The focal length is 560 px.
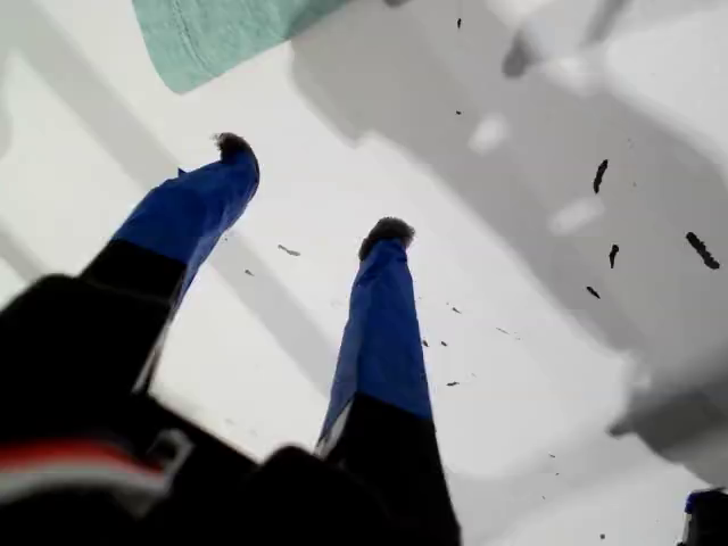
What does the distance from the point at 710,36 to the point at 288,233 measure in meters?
0.16

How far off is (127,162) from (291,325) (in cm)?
10.4

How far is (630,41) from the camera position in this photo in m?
0.14

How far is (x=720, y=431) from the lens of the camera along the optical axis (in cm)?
20.5

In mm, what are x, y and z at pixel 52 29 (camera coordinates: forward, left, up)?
(216, 118, 94)

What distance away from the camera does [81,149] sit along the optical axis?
25.3 centimetres

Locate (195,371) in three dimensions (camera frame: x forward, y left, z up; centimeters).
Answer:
(32.4, 9.6, -5.7)

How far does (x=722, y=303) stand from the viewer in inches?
6.84

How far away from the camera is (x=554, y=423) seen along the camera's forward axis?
237 mm

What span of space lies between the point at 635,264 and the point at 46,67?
23.7 cm

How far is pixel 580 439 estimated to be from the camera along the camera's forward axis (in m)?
0.24

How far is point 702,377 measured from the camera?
0.19 meters

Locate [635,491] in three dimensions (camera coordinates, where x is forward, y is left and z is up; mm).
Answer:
(244, -119, -95)

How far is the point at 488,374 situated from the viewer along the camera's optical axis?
0.774ft

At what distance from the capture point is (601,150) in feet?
0.53

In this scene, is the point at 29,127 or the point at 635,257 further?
the point at 29,127

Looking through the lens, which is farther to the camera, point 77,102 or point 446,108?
point 77,102

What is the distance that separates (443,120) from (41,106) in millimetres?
182

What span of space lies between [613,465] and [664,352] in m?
0.07

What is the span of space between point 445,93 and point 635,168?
0.06 meters
